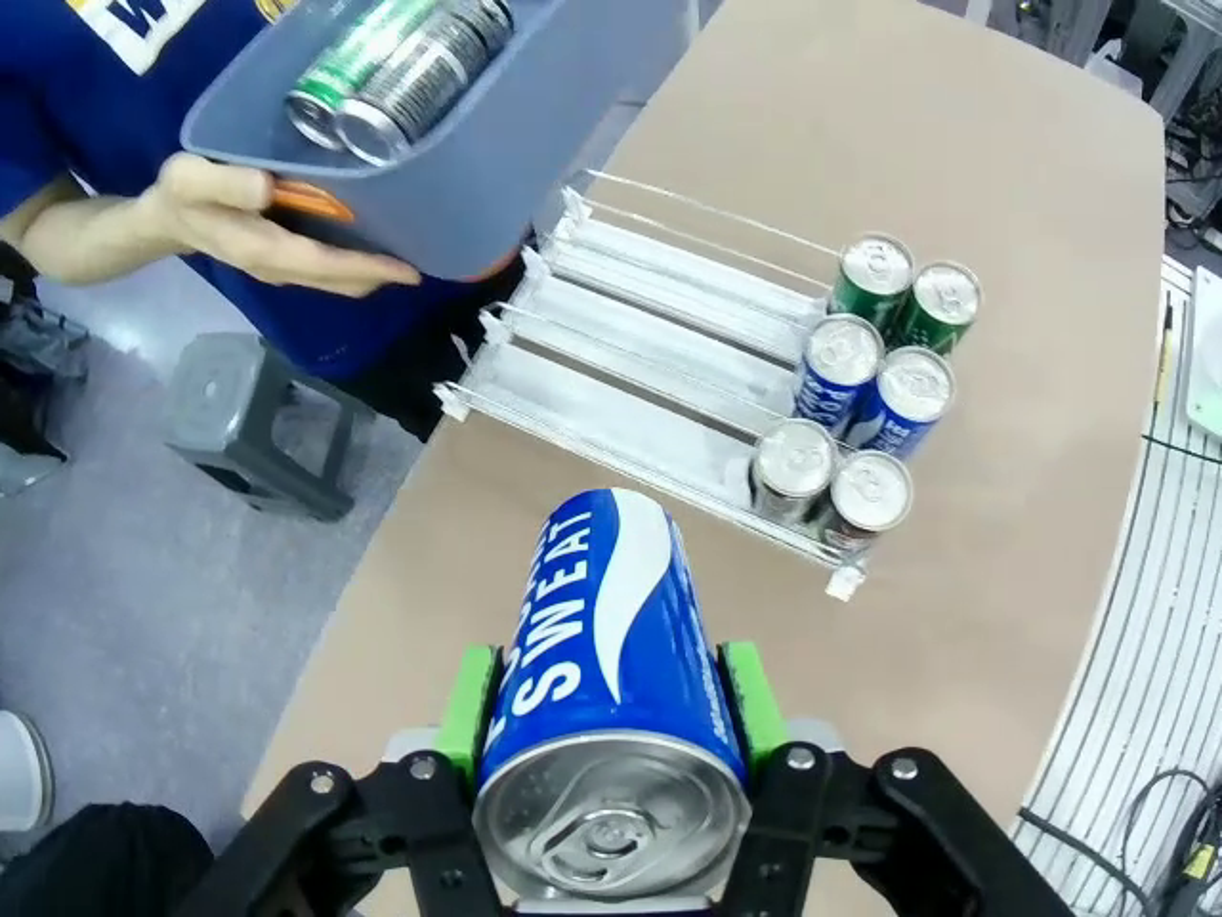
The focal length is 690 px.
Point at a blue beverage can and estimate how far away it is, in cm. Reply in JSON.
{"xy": [613, 772], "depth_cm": 10.0}
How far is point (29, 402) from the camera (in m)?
1.533
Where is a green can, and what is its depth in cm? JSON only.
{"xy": [940, 310], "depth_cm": 42.1}
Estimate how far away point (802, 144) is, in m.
0.643
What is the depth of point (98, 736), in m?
1.456
